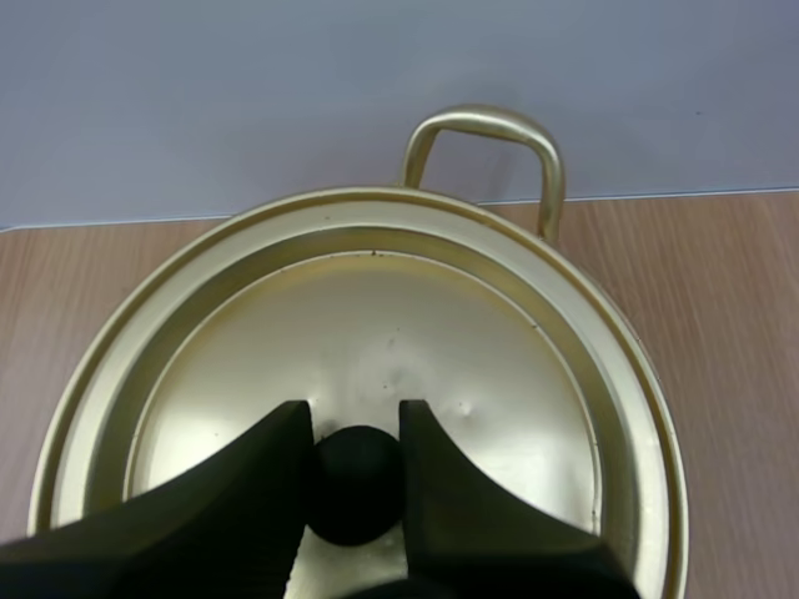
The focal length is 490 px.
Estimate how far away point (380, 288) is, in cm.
14.8
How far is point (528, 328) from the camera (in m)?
0.144
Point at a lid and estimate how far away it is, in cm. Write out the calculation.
Location: (356, 300)
Edges: (123, 304), (647, 360)
Apparent size = sqrt((647 - 123)**2 + (360 - 304)**2) = 527 px
Real size ~ 15.2 cm
Depth = focal length * real size / apparent size = 490 * 15.2 / 527 = 14.1 cm
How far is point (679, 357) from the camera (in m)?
0.204
